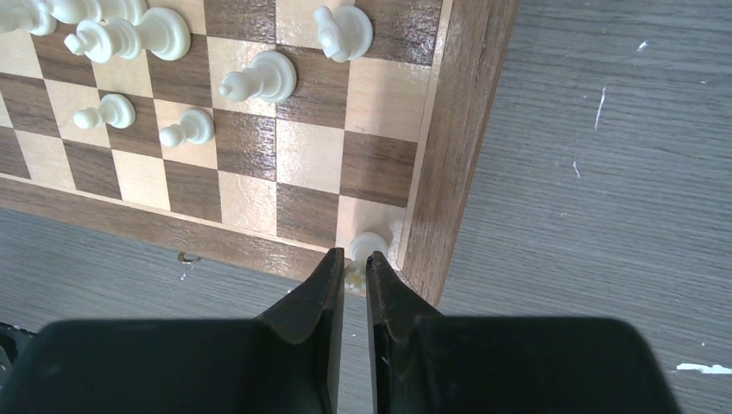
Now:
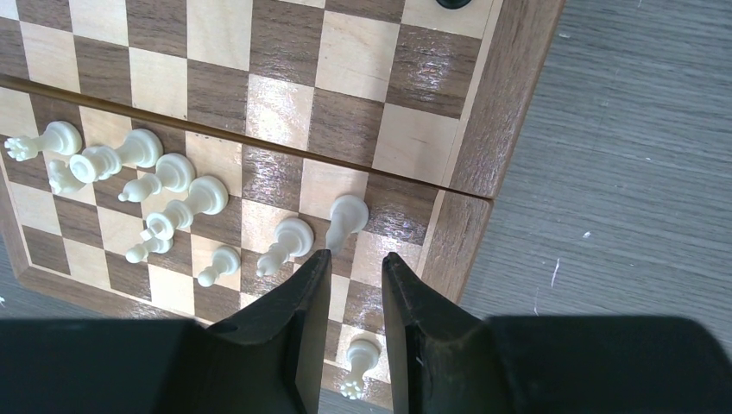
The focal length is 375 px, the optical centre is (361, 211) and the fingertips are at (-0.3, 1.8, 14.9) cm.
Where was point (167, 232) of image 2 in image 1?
[102, 48]
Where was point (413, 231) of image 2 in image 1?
[420, 46]
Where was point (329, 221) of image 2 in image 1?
[315, 50]
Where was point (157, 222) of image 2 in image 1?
[89, 33]
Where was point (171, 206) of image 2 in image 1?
[110, 23]
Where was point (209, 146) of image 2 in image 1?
out of view
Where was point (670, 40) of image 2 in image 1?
out of view
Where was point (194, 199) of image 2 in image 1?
[144, 29]
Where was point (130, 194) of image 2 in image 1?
[56, 8]
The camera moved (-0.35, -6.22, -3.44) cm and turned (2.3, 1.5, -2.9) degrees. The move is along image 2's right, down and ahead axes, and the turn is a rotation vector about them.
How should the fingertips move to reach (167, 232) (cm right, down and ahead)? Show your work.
In image 1: (102, 48)
Lens distortion: small
Without the rotation = (102, 48) rotated by (-2.3, -1.5, 2.9) degrees = (100, 50)
Shift in y = 50 − 232 = -182 px
Pixels from centre = 50 − 211 = -161 px
Depth = (focal length × move down − pixels from centre × move ahead) / shift = (375 × (-6.22) − (-161) × (-3.44)) / (-182) = (-2332.5 − 553.84) / (-182) = -2886.34 / (-182) = 15.9 cm
Right of the camera = (x − centre x) × depth / focal length = (167 − 361) × 15.9 / 375 = -8.2 cm
Down from the camera = (y − centre y) × depth / focal length = (232 − 211) × 15.9 / 375 = 0.9 cm
From the fingertips = (right, down, depth) − fingertips = (-8.2, 0.9, 15.9) − (-0.3, 1.8, 14.9) = (-7.9, -0.9, 1.0) cm
Would the fingertips close on that exact spot? no
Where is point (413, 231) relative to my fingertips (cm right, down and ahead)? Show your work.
In image 1: (420, 46)
Lens distortion: small
Without the rotation = (420, 46) rotated by (-2.3, -1.5, 2.9) degrees = (417, 67)
Shift in y = 67 − 231 = -164 px
Pixels from centre = 67 − 211 = -144 px
Depth = (focal length × move down − pixels from centre × move ahead) / shift = (375 × (-6.22) − (-144) × (-3.44)) / (-164) = (-2332.5 − 495.36) / (-164) = -2827.86 / (-164) = 17.2 cm
Right of the camera = (x − centre x) × depth / focal length = (413 − 361) × 17.2 / 375 = 2.4 cm
Down from the camera = (y − centre y) × depth / focal length = (231 − 211) × 17.2 / 375 = 0.9 cm
From the fingertips = (right, down, depth) − fingertips = (2.4, 0.9, 17.2) − (-0.3, 1.8, 14.9) = (2.7, -0.9, 2.3) cm
Would the fingertips close on that exact spot? no
